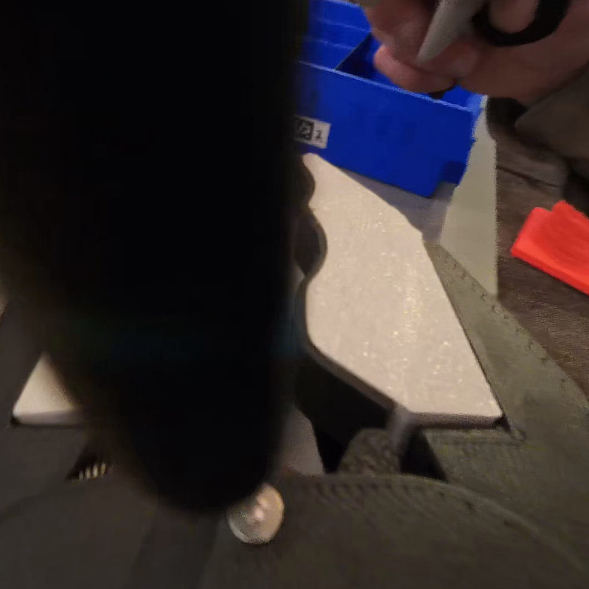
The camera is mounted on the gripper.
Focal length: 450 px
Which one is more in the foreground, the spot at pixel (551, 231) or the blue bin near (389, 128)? The blue bin near (389, 128).
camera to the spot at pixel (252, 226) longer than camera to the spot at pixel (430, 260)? No.
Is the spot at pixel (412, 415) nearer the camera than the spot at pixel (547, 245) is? Yes.
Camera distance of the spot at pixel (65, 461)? About 6.5 cm.
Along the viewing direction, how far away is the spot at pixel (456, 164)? About 39.7 cm.
